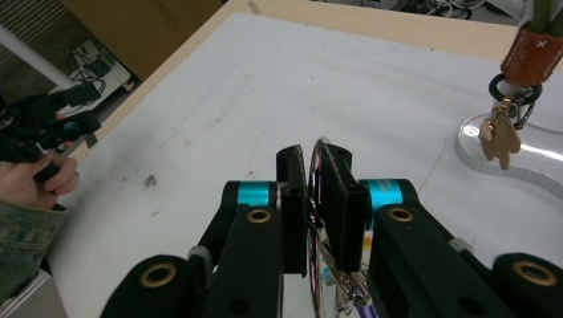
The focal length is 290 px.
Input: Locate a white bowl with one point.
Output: I don't see any white bowl in this image.
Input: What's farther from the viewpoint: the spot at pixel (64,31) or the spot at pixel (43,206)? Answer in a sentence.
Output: Seen from the camera, of the spot at pixel (64,31) and the spot at pixel (43,206) the further one is the spot at pixel (64,31).
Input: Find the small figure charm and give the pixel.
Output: (501,141)
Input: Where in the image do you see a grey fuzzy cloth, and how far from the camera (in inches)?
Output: I can't tell, because I don't see any grey fuzzy cloth.
